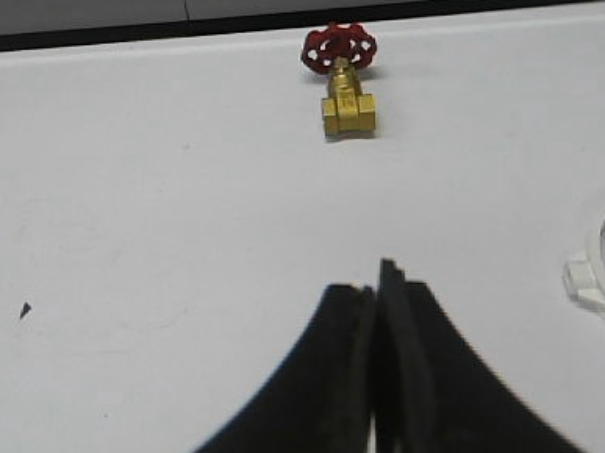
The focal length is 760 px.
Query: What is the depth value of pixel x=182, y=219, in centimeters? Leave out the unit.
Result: 46.6
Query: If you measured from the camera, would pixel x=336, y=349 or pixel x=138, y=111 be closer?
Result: pixel x=336, y=349
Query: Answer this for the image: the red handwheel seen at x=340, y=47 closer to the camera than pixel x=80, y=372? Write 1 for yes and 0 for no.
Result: 0
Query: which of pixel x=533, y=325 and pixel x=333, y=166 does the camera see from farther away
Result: pixel x=333, y=166
